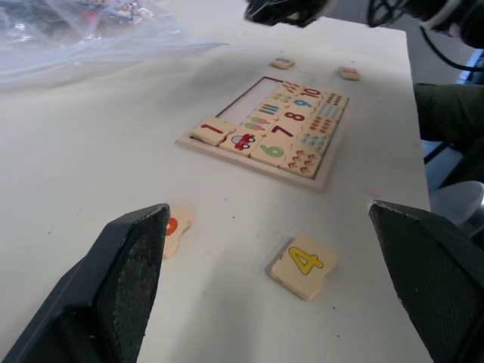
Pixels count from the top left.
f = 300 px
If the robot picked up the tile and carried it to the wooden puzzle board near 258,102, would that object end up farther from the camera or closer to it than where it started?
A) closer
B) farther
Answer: B)
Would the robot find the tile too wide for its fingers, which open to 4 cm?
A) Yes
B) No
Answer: B)
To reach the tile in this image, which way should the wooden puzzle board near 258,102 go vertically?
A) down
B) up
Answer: A)
